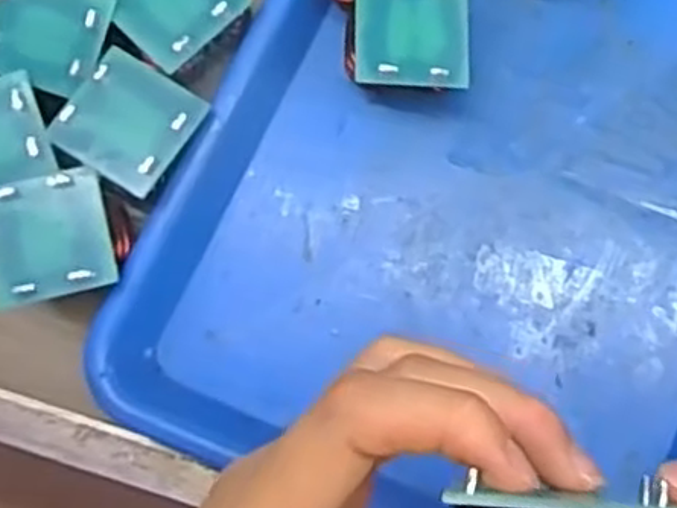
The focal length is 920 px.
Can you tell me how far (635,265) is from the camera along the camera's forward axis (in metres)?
0.374

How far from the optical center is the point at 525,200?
387 mm

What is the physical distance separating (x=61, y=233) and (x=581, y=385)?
213mm

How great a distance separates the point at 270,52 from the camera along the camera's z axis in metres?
0.395

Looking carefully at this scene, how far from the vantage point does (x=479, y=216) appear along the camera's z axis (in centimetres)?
39.0

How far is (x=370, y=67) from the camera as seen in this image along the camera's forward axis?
35.7cm

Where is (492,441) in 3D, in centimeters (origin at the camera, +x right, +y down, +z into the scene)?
(3.0, 3.6, 17.6)

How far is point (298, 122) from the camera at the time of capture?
40.8cm

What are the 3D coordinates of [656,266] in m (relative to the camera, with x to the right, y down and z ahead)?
(0.135, 0.006, 0.372)

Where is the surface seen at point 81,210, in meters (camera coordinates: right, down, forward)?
(-0.094, -0.018, 0.377)

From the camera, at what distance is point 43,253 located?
37.6 cm

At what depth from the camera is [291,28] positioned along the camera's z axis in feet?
1.307

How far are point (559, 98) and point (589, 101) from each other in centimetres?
1.3

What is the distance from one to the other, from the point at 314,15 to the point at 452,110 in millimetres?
73

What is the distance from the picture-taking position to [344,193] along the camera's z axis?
40.2 cm
